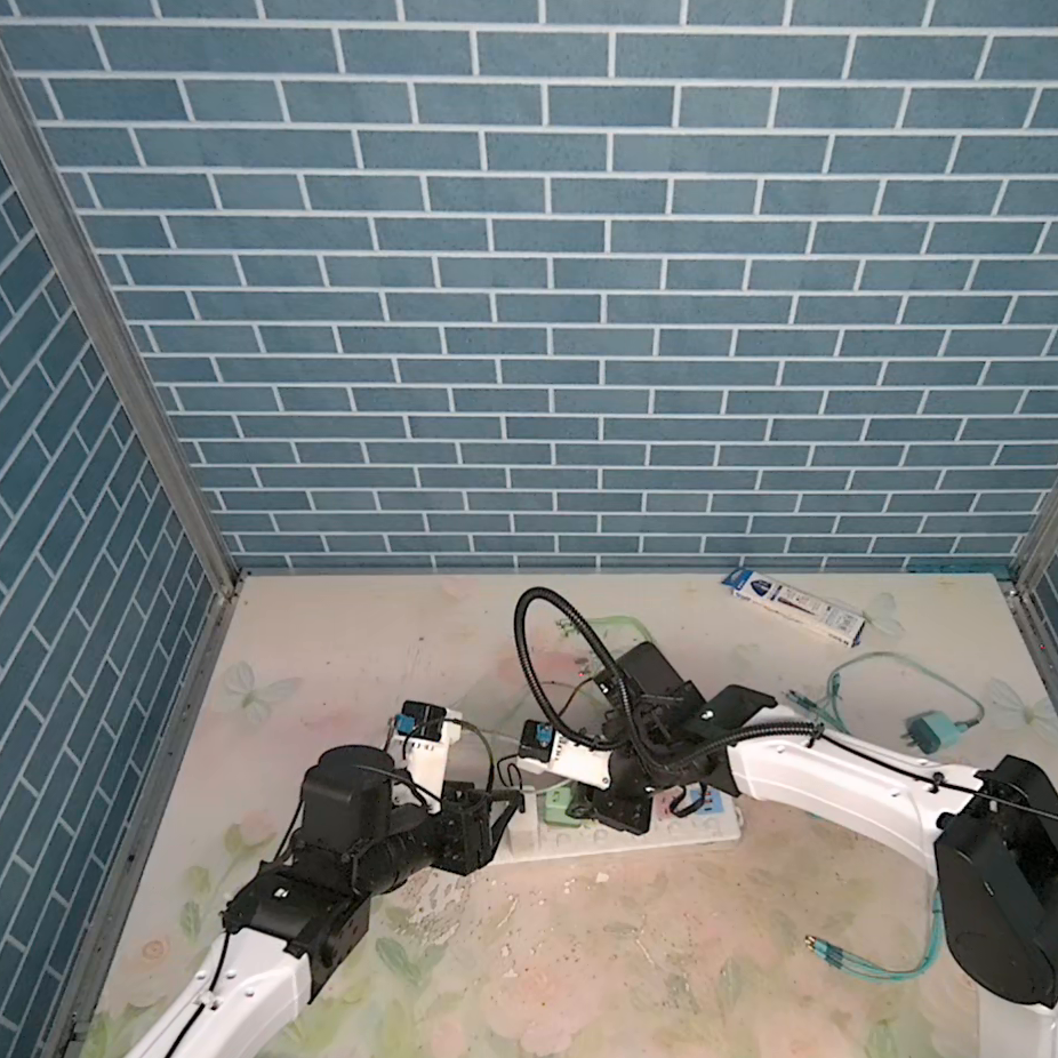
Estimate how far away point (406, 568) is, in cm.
124.3
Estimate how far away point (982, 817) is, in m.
0.545
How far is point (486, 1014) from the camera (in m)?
0.849
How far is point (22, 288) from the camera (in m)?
0.848
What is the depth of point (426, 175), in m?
0.857
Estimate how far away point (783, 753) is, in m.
0.614
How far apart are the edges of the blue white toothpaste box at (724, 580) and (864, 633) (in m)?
0.208
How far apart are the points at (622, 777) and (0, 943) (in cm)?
61.2
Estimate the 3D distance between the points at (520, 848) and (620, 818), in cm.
15.8
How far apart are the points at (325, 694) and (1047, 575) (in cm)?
105.2
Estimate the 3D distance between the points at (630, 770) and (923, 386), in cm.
64.0
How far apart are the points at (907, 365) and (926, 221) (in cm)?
17.2
